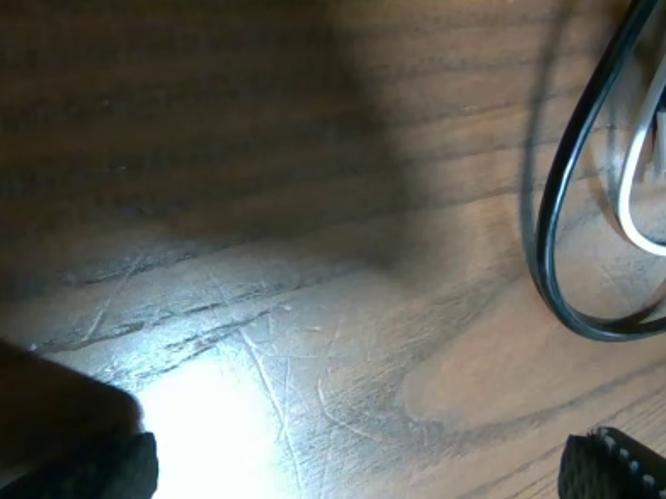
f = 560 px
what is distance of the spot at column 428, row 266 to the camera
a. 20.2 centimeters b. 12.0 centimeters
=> b
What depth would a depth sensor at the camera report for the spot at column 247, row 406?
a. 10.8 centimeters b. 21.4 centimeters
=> a
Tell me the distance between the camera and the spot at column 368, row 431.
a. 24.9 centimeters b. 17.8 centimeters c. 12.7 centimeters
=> c
